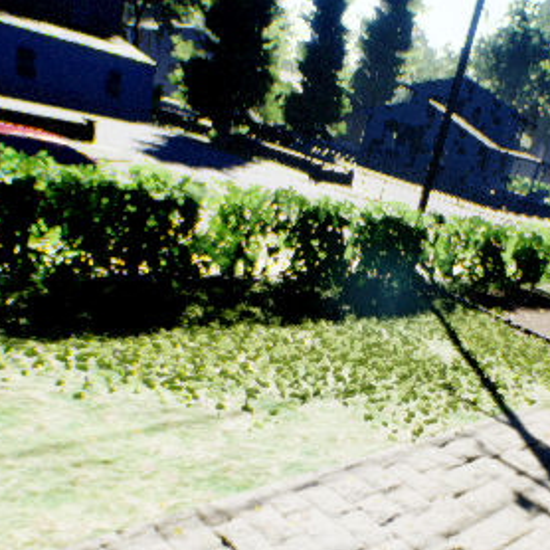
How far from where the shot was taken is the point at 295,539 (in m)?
5.03

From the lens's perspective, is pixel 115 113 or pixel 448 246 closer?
pixel 448 246

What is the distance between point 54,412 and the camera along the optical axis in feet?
21.1

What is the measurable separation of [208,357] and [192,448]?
7.78 feet

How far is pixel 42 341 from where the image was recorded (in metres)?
7.96

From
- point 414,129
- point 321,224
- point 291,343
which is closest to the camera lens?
point 291,343

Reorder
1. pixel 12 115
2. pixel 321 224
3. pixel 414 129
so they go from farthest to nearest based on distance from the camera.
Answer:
1. pixel 414 129
2. pixel 12 115
3. pixel 321 224

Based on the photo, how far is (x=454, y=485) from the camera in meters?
6.36

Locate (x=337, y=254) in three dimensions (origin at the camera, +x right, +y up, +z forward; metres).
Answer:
(1.30, 0.33, 12.83)

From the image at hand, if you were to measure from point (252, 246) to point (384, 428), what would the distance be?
19.3ft

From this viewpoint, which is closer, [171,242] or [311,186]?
[171,242]

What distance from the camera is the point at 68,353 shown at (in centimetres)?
775

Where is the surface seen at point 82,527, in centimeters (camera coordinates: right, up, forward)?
(-144, -193, 477)

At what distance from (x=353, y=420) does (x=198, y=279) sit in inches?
200

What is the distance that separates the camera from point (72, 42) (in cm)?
4054

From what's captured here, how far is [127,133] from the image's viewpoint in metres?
35.1

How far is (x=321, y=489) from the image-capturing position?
19.2 feet

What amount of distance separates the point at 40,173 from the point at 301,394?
14.4 feet

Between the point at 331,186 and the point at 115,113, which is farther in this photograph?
the point at 115,113

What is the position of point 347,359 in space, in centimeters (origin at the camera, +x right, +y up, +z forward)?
(112, -130, 946)

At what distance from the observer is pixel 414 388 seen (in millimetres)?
8938

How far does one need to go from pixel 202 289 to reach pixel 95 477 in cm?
600

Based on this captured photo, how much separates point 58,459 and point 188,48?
3895 cm
